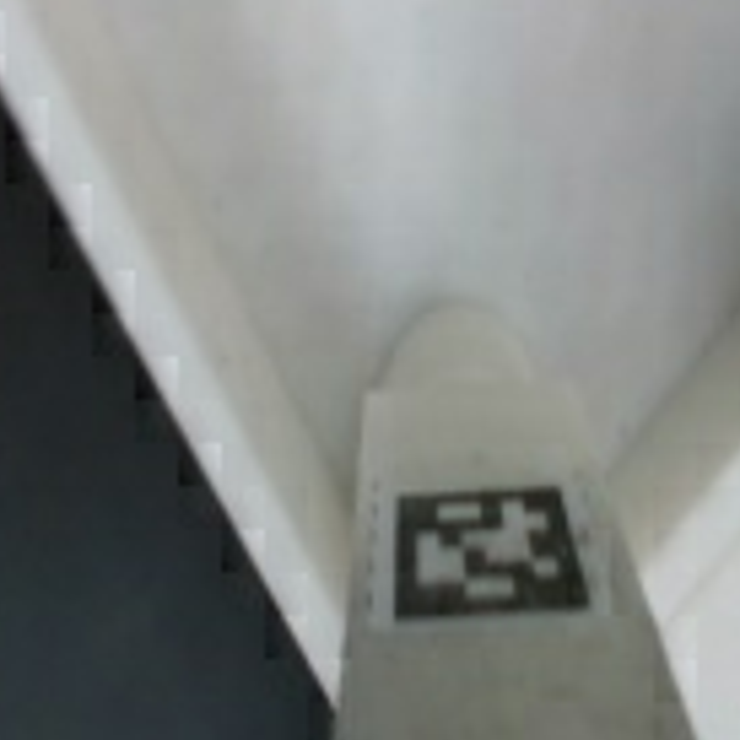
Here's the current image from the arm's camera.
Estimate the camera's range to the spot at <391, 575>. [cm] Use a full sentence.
Along the camera's viewing axis, the spot at <391, 575> is 8.1 cm out.
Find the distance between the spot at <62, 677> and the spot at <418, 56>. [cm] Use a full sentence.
Measured in 3D, the distance from the spot at <62, 677> to the spot at <418, 56> is 9.5 cm.
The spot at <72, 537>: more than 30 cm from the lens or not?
nope
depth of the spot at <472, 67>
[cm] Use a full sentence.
The distance from the camera to the spot at <472, 67> is 14.6 cm.
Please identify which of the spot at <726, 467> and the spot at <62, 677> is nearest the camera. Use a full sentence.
Looking at the spot at <726, 467> and the spot at <62, 677>, what sits nearer the lens is the spot at <726, 467>.
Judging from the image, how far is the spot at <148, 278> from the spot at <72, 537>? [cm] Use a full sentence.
A straight line from the spot at <148, 278> to the spot at <72, 537> would be 5.1 cm long.
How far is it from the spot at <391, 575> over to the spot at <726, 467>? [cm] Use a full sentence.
Between the spot at <391, 575> and the spot at <726, 467>, the distance is 7.0 cm.
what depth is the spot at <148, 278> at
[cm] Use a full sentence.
The camera is separated from the spot at <148, 278> by 12.7 cm.
